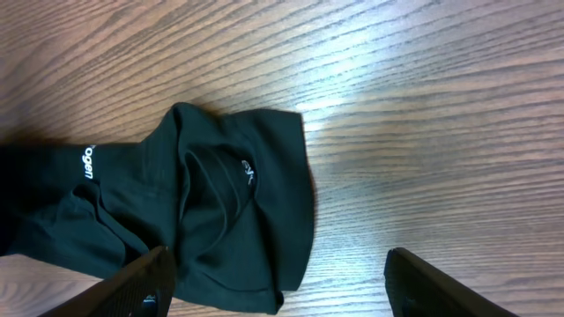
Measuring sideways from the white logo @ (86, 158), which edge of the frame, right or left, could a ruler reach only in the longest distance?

right

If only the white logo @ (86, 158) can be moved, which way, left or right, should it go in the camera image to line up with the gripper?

right

